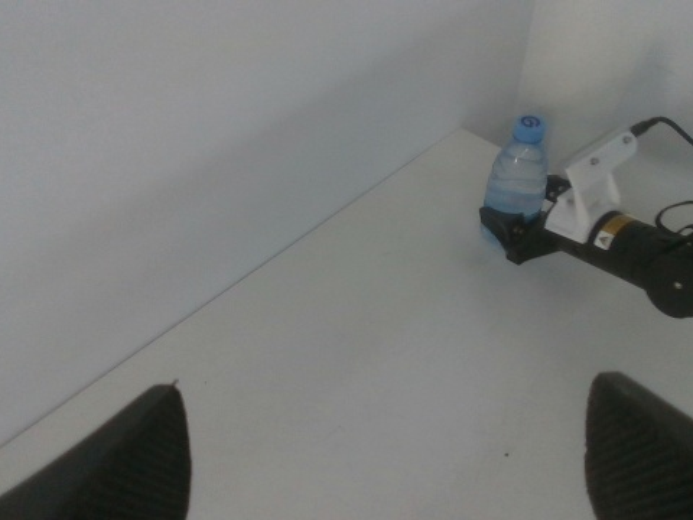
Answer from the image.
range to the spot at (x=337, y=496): 0.58 meters.
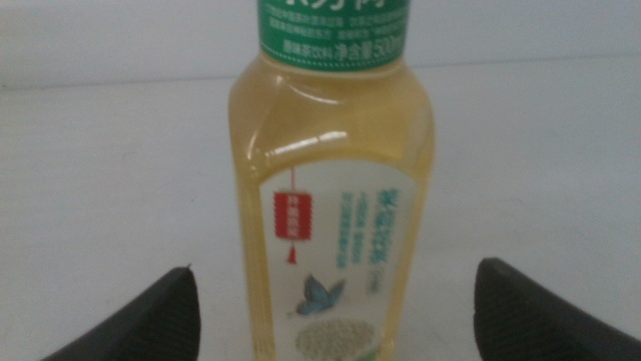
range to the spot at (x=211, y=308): 0.23 meters.
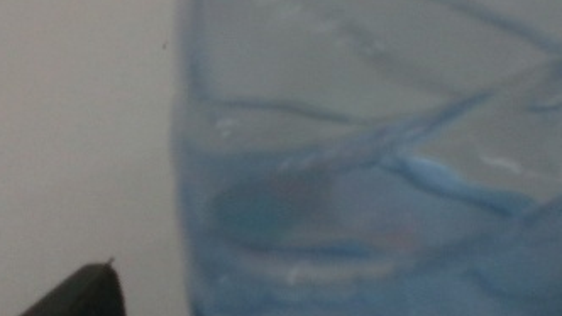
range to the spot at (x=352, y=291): 0.21 meters.
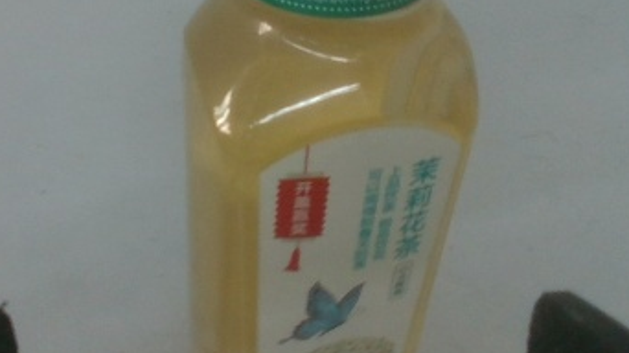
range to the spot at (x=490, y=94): 0.40 meters.
